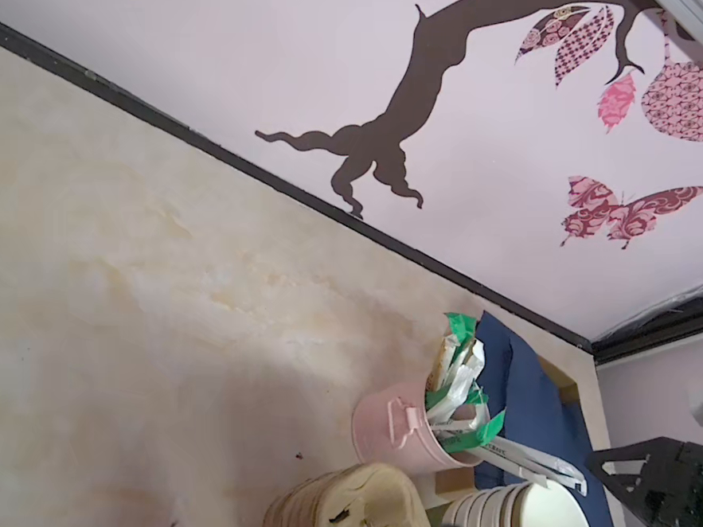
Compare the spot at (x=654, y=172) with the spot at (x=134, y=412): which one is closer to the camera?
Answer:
The spot at (x=134, y=412).
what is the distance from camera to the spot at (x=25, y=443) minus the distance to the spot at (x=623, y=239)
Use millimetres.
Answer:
-437 mm.
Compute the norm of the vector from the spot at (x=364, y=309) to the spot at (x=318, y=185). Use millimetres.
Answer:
174 mm.
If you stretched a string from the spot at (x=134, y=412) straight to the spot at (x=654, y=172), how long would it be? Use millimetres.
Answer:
673 mm.
